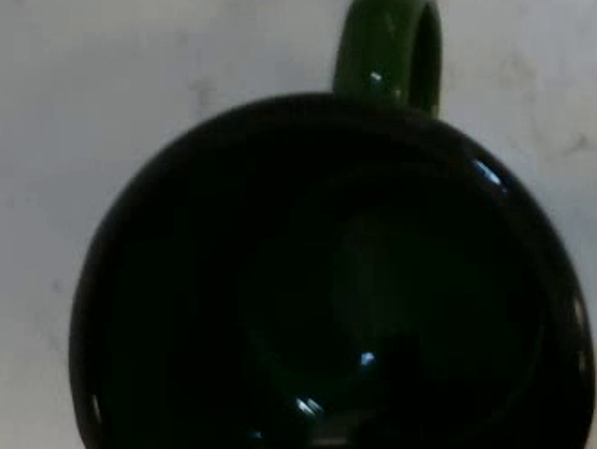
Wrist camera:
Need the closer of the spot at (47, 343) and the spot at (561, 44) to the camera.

Out of the spot at (47, 343) and the spot at (561, 44), closest to the camera is the spot at (561, 44).

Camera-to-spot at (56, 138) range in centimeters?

The camera is separated from the spot at (56, 138) by 27.2 cm.

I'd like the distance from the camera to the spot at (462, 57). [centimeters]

The distance between the lens and the spot at (462, 57) is 24.4 cm.

